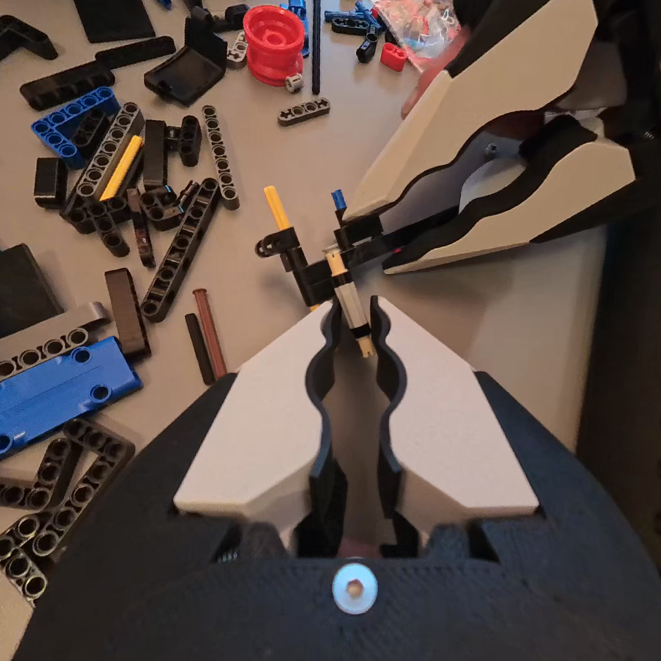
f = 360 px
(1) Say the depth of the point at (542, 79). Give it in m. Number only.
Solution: 0.111
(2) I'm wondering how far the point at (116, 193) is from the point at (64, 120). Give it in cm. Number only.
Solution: 4.3
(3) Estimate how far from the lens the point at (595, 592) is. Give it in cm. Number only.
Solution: 4.8
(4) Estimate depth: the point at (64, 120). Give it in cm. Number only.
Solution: 17.5
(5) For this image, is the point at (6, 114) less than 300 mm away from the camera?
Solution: yes
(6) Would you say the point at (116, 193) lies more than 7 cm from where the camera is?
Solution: yes
